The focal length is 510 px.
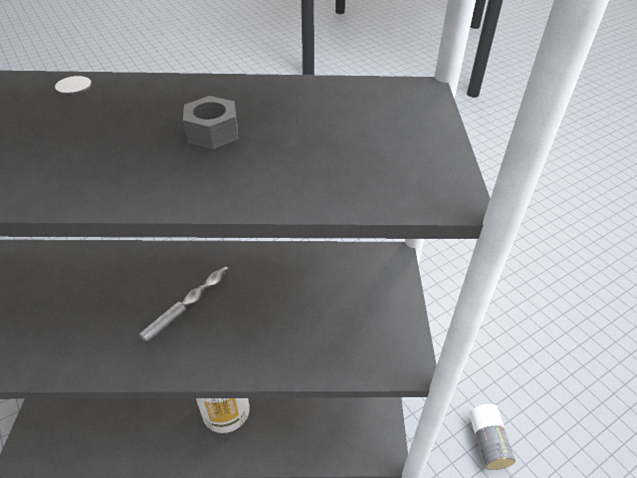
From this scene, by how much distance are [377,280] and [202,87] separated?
236 mm

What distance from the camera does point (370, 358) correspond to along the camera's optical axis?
0.427m

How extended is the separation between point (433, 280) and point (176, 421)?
1.301ft

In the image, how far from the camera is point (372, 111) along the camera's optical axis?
1.175 feet

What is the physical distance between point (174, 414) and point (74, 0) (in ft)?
4.509

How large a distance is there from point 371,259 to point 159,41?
1054 millimetres

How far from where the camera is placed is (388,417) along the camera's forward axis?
0.582m

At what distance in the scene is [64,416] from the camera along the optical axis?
0.585 m

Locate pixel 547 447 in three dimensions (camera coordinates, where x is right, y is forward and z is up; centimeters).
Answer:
(26.1, 56.8, -23.7)

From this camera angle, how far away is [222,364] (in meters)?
0.423

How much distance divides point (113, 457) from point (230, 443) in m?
0.124

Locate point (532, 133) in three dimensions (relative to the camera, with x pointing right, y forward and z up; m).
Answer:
(0.096, 0.224, 0.047)

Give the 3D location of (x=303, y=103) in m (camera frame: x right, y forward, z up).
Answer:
(-0.011, 0.365, 0.098)

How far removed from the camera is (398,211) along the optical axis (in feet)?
0.929

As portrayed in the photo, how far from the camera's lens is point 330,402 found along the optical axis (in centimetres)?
59.6

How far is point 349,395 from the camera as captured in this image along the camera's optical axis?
411 millimetres

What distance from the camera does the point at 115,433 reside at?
571mm
